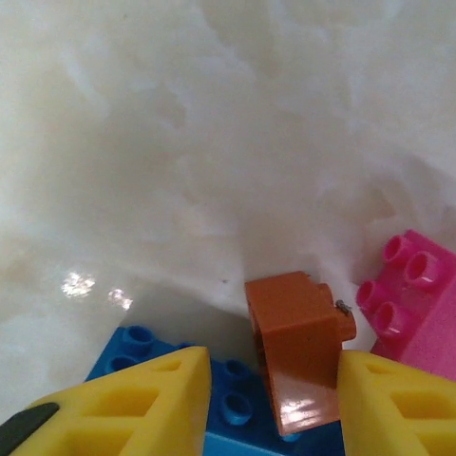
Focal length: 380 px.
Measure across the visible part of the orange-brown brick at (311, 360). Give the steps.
Real span ≈ 4.3 cm
Endpoints: (290, 273), (327, 423)
Apparent span = √((327 − 290)² + (423 − 273)²) = 154 px
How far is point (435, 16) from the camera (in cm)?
10.4
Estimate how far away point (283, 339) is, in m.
0.09
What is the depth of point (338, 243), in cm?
11.9
